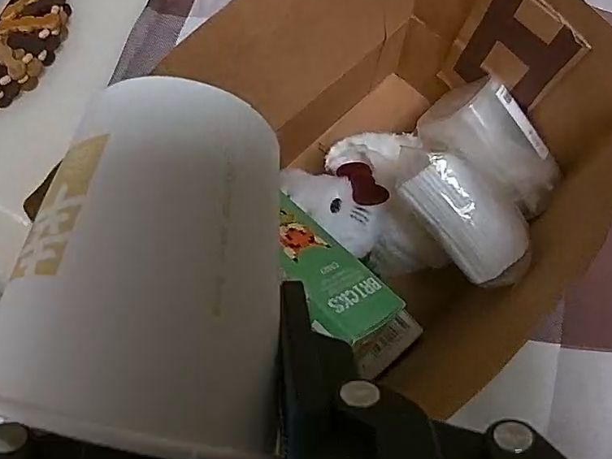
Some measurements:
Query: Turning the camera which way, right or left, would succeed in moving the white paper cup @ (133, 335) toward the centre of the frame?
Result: Left
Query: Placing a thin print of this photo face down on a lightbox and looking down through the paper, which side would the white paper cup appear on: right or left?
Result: Right
